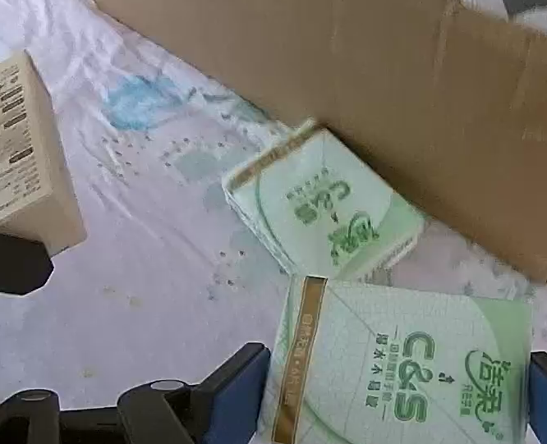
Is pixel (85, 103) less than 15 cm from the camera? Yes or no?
No.
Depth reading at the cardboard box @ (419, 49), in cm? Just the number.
16.9
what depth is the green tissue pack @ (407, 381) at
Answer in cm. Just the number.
12.9
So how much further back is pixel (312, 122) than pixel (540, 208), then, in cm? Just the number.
5.7
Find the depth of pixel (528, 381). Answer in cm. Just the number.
12.3
